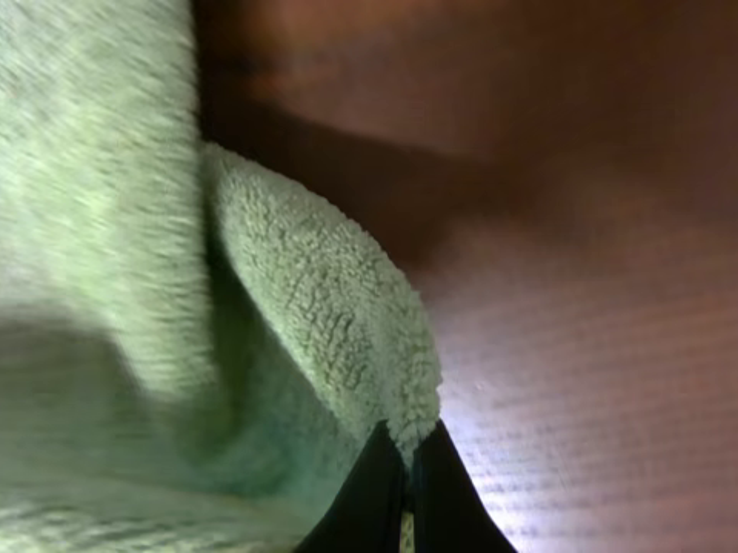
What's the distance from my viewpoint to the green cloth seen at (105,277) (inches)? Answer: It's roughly 6.4 inches from the lens.
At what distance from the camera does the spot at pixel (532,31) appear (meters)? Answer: 0.129 meters from the camera.
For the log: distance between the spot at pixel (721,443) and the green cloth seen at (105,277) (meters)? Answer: 0.192 meters
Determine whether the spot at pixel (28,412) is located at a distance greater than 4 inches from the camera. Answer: Yes.
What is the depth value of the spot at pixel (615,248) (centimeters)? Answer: Approximately 13.3 centimeters.
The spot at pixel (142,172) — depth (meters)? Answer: The depth is 0.152 meters.
